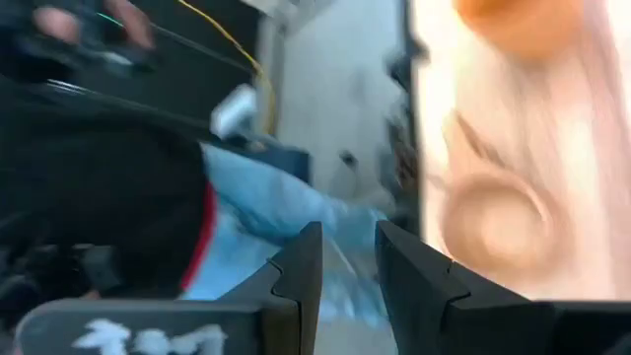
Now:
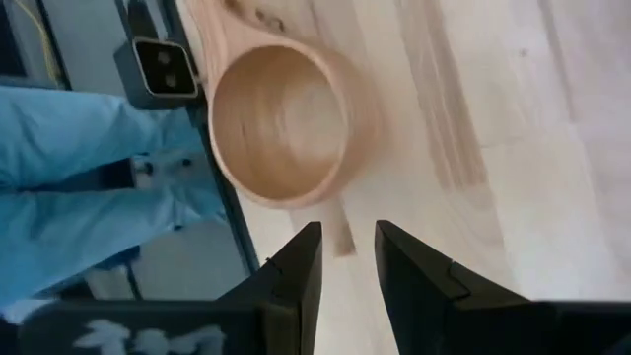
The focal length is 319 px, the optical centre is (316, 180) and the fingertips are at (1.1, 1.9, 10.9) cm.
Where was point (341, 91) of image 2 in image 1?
[547, 218]
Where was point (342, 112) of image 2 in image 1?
[545, 232]
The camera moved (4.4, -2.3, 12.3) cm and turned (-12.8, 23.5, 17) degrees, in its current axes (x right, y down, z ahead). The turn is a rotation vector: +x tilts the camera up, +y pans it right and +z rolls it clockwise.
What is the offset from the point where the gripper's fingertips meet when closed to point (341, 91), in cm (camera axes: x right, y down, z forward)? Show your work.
In image 1: (547, 218)
Lens distortion: small
With the camera's turn undone = (547, 218) rotated by (12.8, -23.5, -17) degrees = (381, 105)
Disparity in x = 381 - 341 = 40 px
Pixels from centre = 381 - 316 = 65 px
Depth = (focal length · move right - pixels from centre · move ahead) / disparity = (319 · 4.4 - 65 · 12.3) / 40 = (1403.6 - 799.5) / 40 = 604.1 / 40 = 15.1 cm
Right of the camera = (x - centre x) · depth / focal length = (341 - 316) · 15.1 / 319 = 1.2 cm
Down from the camera = (y - centre y) · depth / focal length = (91 - 180) · 15.1 / 319 = -4.2 cm
Offset = (right, down, depth) - fingertips = (1.2, -4.2, 15.1) - (1.1, 1.9, 10.9) = (0.1, -6.1, 4.2) cm
Would the fingertips close on that exact spot? no
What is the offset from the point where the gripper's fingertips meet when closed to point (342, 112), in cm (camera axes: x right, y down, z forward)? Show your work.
In image 1: (545, 232)
Lens distortion: small
With the camera's turn undone = (545, 232) rotated by (12.8, -23.5, -17) degrees = (381, 117)
Disparity in x = 381 - 342 = 39 px
Pixels from centre = 381 - 316 = 65 px
Depth = (focal length · move right - pixels from centre · move ahead) / disparity = (319 · 4.4 - 65 · 12.3) / 39 = (1403.6 - 799.5) / 39 = 604.1 / 39 = 15.5 cm
Right of the camera = (x - centre x) · depth / focal length = (342 - 316) · 15.5 / 319 = 1.3 cm
Down from the camera = (y - centre y) · depth / focal length = (112 - 180) · 15.5 / 319 = -3.3 cm
Offset = (right, down, depth) - fingertips = (1.3, -3.3, 15.5) - (1.1, 1.9, 10.9) = (0.2, -5.2, 4.6) cm
Would the fingertips close on that exact spot? no
